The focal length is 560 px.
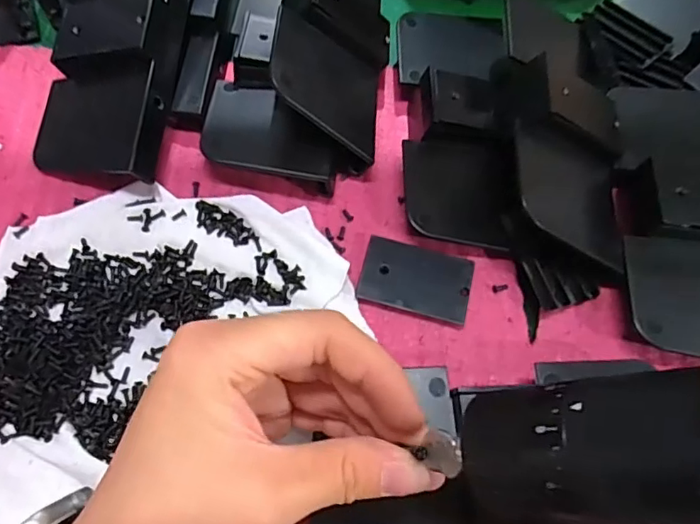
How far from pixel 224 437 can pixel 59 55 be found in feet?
0.806

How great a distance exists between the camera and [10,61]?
1.090 feet

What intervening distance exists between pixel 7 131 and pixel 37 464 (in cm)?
18.7

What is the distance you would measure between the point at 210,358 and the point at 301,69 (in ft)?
0.582

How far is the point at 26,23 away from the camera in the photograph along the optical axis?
0.347m

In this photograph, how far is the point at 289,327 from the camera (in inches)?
6.91

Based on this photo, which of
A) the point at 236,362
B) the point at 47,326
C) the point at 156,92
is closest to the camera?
the point at 236,362

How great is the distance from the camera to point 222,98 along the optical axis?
1.024 feet

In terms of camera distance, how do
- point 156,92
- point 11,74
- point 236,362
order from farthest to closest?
point 11,74, point 156,92, point 236,362

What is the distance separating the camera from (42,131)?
308 millimetres

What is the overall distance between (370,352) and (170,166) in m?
0.188

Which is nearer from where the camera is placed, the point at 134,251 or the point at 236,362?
the point at 236,362

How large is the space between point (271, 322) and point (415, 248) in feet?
0.445

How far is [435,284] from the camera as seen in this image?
28.7 centimetres

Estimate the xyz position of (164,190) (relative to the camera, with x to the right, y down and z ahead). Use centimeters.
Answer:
(-10.0, -3.9, 29.9)

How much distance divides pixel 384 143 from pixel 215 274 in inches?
4.90

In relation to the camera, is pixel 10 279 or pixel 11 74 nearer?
pixel 10 279

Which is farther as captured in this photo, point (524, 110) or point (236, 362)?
point (524, 110)

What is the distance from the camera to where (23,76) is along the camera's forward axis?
328 mm

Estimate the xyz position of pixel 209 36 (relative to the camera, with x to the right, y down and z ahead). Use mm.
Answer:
(-84, -134, 331)

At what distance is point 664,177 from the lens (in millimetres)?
295

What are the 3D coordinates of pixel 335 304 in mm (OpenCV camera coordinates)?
(-8, 21, 282)

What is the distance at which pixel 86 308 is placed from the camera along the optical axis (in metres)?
0.268
